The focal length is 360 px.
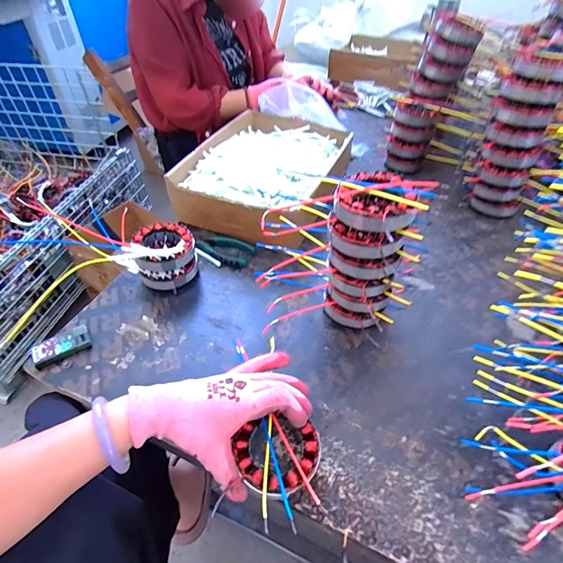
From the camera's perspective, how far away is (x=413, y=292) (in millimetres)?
536

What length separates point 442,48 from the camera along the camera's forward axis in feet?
2.263

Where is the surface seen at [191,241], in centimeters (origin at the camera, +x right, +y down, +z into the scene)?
(-13.0, -5.8, 52.0)

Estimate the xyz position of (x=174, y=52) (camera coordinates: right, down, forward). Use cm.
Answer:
(-25.4, -54.3, 85.7)

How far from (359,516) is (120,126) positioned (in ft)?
6.371

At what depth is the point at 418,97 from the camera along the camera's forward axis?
29.89 inches

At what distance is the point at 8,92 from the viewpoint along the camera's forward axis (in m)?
1.176

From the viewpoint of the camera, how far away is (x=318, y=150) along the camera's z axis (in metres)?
0.710

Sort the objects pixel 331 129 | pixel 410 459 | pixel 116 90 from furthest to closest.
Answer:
pixel 116 90 → pixel 331 129 → pixel 410 459

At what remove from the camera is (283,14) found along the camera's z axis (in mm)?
1712

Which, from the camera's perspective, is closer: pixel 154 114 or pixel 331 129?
pixel 331 129

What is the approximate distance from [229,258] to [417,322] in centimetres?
29.9

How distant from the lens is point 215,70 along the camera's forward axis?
3.038ft

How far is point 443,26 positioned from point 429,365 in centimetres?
62.9

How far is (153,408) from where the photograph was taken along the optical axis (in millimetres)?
318

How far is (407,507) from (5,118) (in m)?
1.636

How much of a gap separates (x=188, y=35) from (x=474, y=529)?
3.430 ft

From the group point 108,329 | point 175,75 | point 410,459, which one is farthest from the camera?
point 175,75

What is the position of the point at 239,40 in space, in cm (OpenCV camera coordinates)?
(-11.6, -65.8, 98.6)

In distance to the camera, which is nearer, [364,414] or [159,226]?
[364,414]

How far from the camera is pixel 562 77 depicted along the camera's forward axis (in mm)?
535

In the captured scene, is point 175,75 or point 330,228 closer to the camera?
point 330,228

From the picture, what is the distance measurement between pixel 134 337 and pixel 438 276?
0.461 metres
